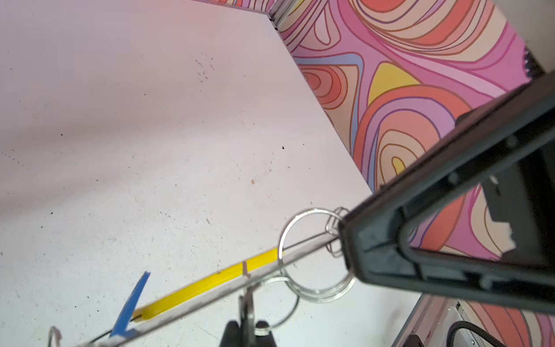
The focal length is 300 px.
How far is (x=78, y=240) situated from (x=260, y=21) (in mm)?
633

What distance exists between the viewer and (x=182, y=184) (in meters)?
0.390

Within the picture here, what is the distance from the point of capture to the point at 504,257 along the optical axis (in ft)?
0.375

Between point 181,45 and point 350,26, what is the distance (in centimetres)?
41.8

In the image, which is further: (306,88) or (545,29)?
(306,88)

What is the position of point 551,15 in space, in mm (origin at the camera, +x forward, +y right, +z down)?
(110, 91, -50)

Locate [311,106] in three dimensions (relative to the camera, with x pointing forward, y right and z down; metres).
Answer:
(0.697, 0.074, -0.144)

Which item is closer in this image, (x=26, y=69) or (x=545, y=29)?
(x=545, y=29)

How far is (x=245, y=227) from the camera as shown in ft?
1.396

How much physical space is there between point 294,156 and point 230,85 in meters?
0.176

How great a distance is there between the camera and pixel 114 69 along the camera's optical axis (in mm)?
402

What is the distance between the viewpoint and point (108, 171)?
1.092 feet

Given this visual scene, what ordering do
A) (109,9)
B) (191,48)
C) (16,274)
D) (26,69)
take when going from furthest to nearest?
(191,48)
(109,9)
(26,69)
(16,274)

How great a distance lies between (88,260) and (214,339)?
0.522 ft

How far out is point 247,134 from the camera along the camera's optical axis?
0.519 metres

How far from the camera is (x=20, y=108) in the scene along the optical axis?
300 millimetres

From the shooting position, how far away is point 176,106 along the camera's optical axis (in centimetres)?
44.5
